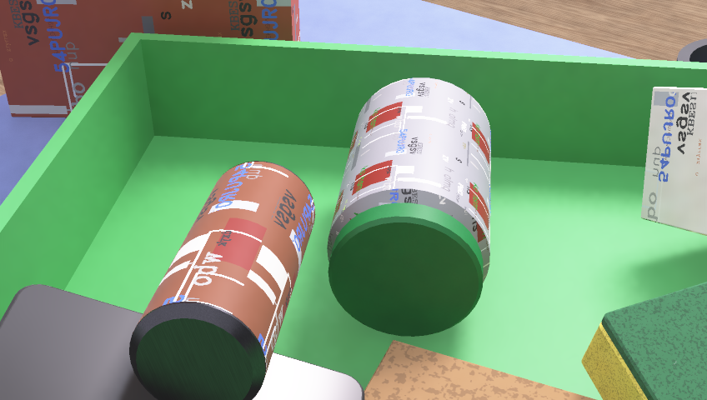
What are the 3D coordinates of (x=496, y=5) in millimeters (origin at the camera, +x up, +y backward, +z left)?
(493, -2357, -362)

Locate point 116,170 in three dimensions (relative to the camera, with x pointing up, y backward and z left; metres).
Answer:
(0.018, -0.571, 0.146)

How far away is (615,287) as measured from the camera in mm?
506

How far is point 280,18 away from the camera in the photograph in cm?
61.6

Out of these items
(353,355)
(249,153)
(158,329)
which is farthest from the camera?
(249,153)

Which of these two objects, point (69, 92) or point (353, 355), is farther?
point (69, 92)

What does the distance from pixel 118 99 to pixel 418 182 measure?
0.219 metres

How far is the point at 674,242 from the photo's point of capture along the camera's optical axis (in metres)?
0.539

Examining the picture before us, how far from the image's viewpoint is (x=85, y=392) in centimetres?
36.0

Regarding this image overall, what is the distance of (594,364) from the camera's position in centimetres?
40.8

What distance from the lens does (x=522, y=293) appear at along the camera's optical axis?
0.502 metres

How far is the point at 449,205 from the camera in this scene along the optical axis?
441 millimetres

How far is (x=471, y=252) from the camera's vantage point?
43.4 centimetres

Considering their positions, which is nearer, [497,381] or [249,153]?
[497,381]

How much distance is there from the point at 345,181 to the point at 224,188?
0.076 m

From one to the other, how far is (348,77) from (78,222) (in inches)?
7.53

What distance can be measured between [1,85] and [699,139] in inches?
71.42

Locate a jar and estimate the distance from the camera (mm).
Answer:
(413,210), 432 mm
